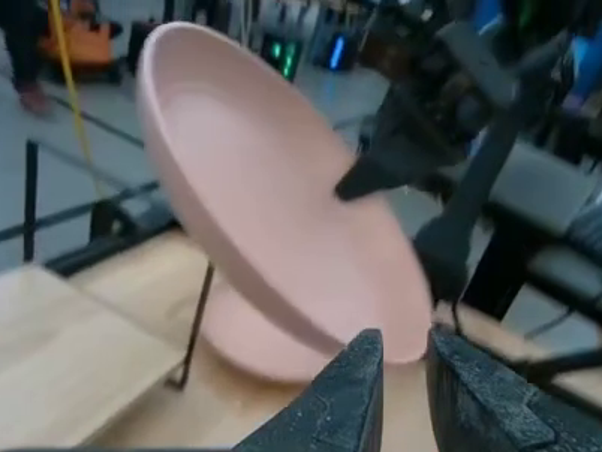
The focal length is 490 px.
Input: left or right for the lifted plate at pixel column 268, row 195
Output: Left
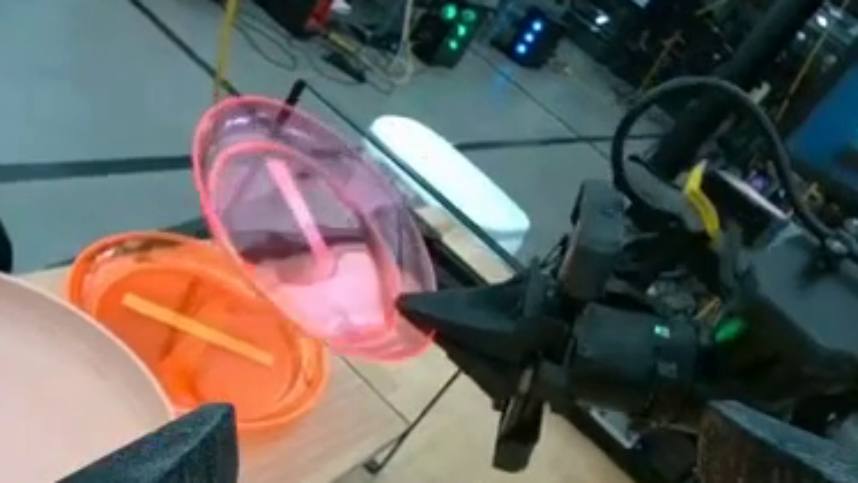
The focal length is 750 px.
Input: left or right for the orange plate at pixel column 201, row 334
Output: Left
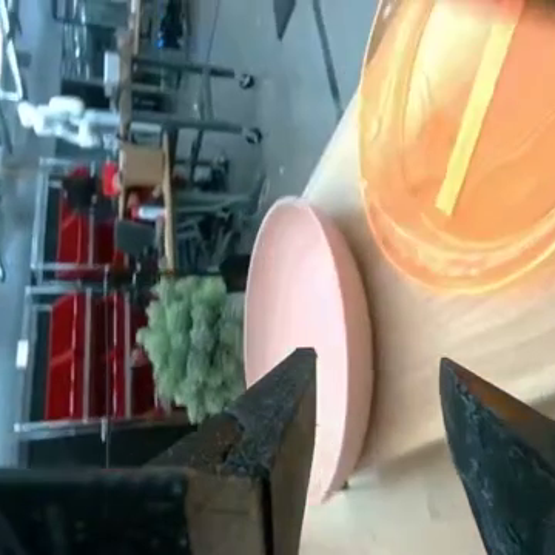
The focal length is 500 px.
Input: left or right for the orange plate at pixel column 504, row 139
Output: Right
